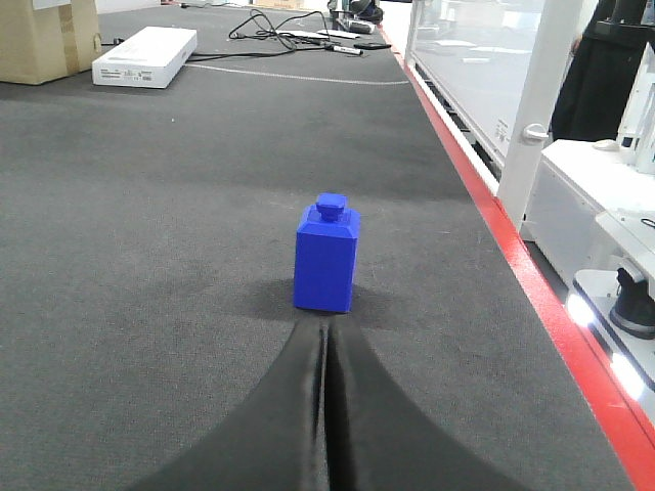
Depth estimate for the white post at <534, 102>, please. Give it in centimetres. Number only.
59.1
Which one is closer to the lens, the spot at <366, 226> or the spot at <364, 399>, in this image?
spot at <364, 399>
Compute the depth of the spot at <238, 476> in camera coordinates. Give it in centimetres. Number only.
6.3
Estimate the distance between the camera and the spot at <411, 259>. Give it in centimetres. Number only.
48.8
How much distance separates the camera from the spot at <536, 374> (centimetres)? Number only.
35.8
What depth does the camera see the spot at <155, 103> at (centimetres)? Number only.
92.9
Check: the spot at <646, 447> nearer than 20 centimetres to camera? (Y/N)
N
